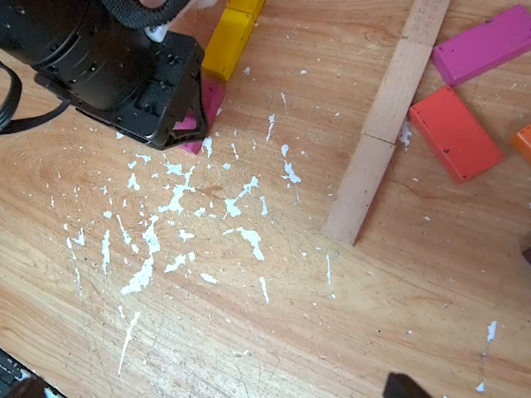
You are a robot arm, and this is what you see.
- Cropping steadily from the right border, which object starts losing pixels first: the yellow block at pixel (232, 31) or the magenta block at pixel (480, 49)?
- the magenta block
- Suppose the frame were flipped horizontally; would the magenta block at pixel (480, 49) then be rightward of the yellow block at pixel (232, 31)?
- no
